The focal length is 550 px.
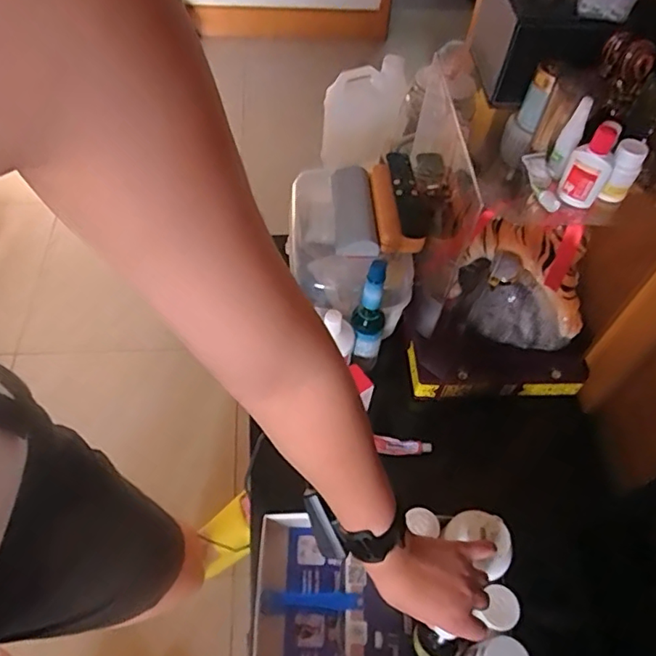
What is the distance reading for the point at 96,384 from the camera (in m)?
1.340

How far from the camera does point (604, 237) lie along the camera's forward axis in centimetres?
78.6

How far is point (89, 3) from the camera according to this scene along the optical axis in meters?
0.173

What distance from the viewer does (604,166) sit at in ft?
1.727

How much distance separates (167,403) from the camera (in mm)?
1347

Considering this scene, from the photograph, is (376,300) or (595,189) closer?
(595,189)

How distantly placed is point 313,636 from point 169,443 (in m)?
0.787

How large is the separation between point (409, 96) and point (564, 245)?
1.352 feet

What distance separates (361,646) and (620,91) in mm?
667

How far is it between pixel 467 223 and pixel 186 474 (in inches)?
35.73

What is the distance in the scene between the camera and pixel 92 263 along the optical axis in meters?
1.367

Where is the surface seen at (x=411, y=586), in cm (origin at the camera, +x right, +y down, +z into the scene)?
(7.2, 22.6, 48.1)

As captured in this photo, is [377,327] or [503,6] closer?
[503,6]

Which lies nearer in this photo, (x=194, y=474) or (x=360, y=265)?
(x=360, y=265)

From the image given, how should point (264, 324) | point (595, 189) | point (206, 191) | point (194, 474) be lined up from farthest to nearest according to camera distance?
1. point (194, 474)
2. point (595, 189)
3. point (264, 324)
4. point (206, 191)

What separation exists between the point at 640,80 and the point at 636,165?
9.1 cm

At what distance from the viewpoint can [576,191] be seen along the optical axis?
1.816ft

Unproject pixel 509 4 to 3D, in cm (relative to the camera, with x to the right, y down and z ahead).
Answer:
(19.4, -34.7, 59.1)

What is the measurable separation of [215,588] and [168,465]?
312mm

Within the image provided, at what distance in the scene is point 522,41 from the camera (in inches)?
23.37

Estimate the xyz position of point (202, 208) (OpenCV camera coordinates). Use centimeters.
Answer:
(-5.6, -5.4, 24.9)

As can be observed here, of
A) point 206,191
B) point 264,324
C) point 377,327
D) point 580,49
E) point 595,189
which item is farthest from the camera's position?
point 377,327

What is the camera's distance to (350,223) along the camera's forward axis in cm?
76.2
